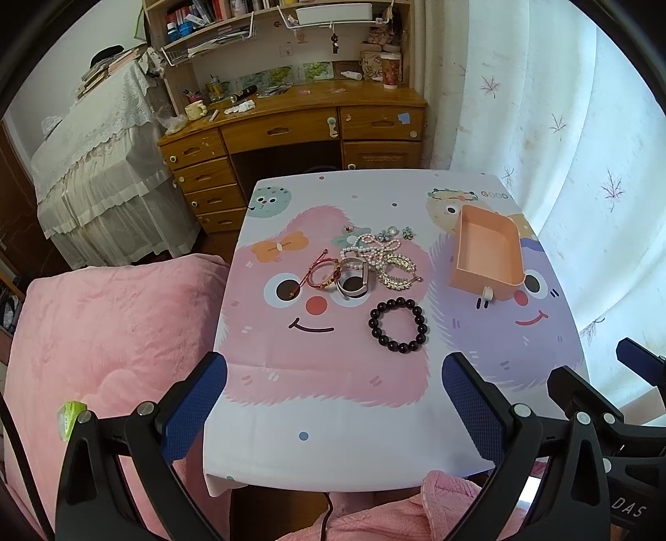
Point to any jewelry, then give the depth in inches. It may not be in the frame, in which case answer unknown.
(x=374, y=261), 17.4 inches
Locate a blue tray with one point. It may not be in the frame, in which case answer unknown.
unknown
